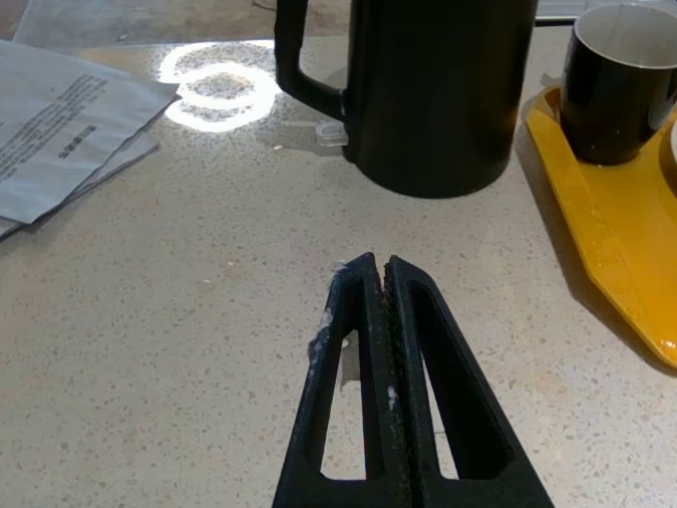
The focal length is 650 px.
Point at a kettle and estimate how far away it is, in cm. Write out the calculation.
Location: (424, 106)
Opposite edges: (277, 67), (525, 67)
Span in the image = 525 - 277 = 248 px
Physical span ≈ 17.6 cm
Distance = focal length × physical span / span in the image = 650 × 17.6 / 248 = 46.1 cm
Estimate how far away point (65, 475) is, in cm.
37.0
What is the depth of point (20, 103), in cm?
59.0
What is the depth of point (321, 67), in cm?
62.4
